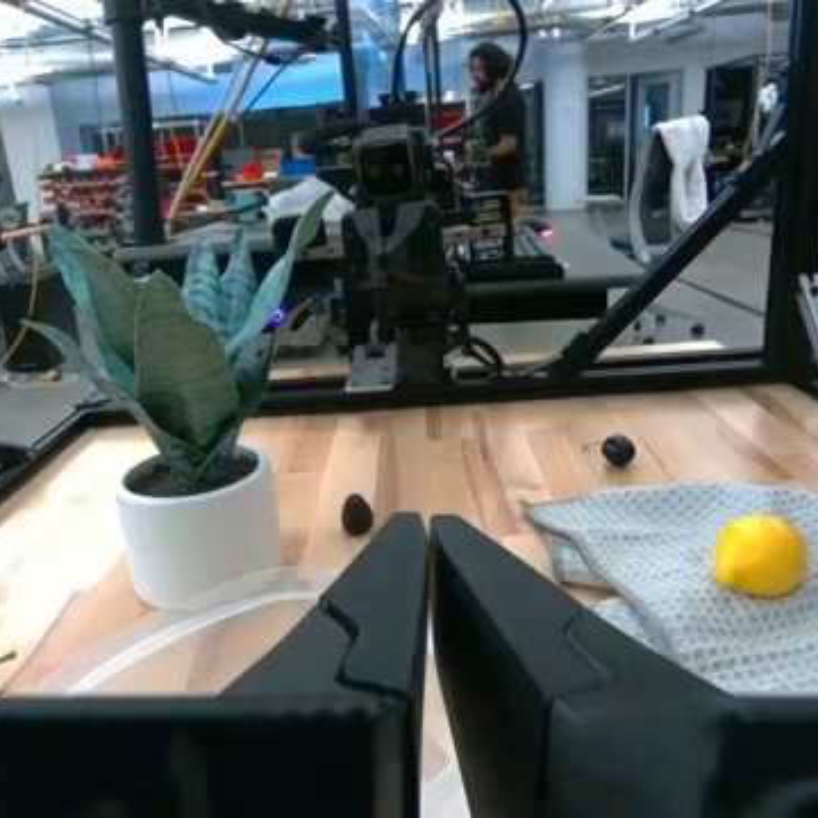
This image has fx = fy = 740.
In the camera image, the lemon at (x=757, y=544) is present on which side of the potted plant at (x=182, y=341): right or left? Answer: right
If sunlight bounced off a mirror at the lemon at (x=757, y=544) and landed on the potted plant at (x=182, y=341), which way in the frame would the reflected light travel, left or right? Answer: left
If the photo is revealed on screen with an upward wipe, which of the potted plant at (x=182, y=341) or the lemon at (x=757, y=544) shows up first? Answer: the lemon
